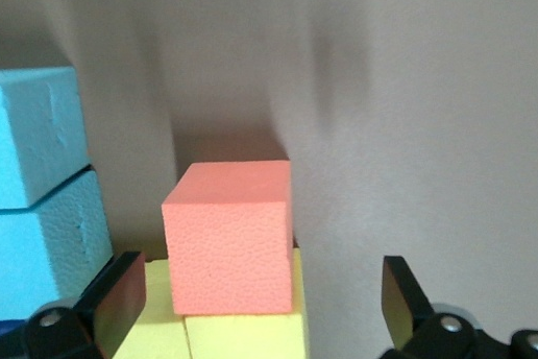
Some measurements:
(1) If the sky-blue block at pixel (19, 129) tows the pink block at pixel (227, 212) behind it, which way is the pair heading in the image, right or left? Answer in JSON.
Solution: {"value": "left"}
(2) From the camera's view, does the sky-blue block at pixel (19, 129) add to the count of things on the gripper's right side? Answer in JSON.
Solution: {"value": "no"}
